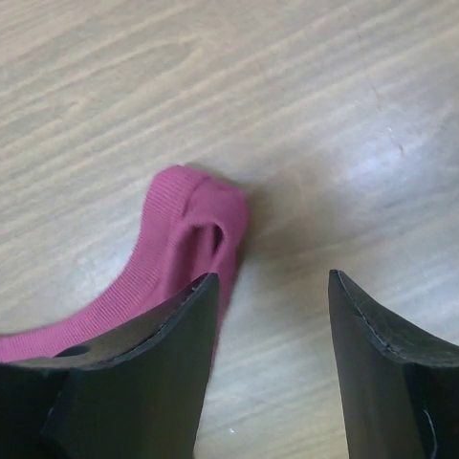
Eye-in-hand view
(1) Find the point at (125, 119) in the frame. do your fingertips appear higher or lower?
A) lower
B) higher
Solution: A
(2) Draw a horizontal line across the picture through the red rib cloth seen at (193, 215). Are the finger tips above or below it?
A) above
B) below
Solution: B
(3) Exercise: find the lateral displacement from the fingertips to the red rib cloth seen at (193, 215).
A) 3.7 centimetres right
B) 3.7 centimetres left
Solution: B
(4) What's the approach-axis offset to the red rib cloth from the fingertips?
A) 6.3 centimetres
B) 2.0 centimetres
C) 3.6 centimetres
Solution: C
